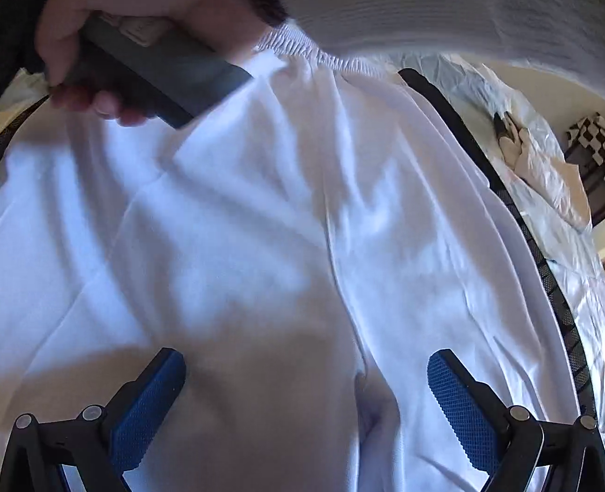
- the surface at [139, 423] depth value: 6.3 cm
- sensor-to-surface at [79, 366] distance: 8.5 cm
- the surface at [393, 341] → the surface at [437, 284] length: 5.0 cm
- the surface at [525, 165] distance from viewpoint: 32.8 cm
